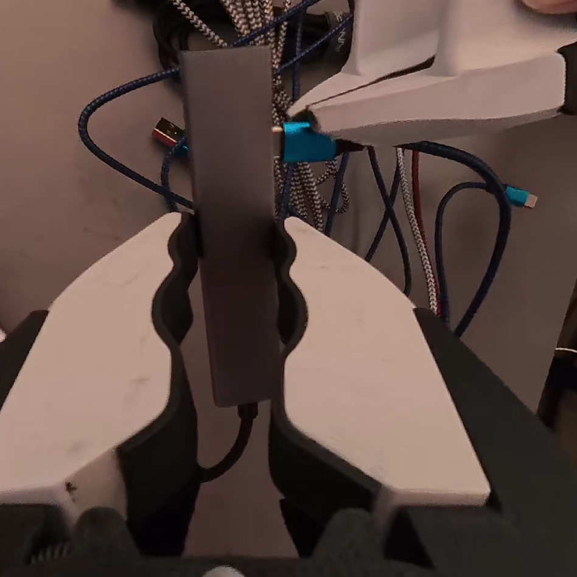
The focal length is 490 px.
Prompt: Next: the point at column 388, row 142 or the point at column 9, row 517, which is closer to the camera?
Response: The point at column 9, row 517

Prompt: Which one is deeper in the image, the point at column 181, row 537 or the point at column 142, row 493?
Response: The point at column 181, row 537

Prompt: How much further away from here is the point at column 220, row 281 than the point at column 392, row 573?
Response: About 8.0 cm

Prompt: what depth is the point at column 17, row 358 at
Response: About 7.9 cm

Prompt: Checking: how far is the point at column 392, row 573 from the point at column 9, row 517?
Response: About 4.6 cm

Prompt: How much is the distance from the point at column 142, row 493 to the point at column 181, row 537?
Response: About 22.3 cm

